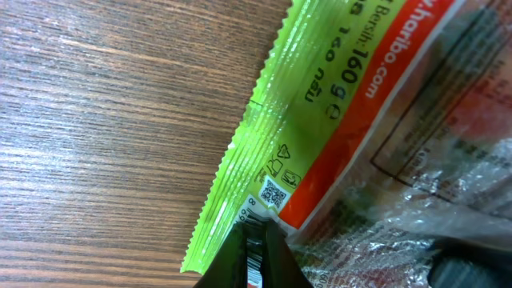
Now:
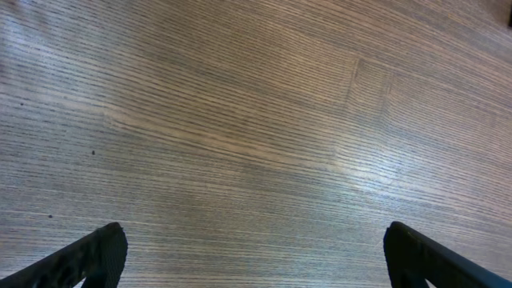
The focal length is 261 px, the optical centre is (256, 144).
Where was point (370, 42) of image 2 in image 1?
out of view
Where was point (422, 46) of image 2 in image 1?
out of view
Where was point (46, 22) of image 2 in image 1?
out of view
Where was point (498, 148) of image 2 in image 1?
out of view
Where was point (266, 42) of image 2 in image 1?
out of view
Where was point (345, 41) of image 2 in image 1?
out of view
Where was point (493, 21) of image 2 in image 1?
out of view
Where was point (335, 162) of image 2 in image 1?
out of view
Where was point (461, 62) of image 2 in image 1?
out of view
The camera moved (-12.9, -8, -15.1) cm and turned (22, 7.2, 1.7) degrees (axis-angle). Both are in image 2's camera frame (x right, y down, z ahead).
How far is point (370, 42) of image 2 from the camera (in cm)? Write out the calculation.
In image 1: out of view, so can't triangulate
Estimated depth ≈ 20.8 cm
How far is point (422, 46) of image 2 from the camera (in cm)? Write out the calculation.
In image 1: out of view, so can't triangulate
Estimated depth ≈ 22.3 cm
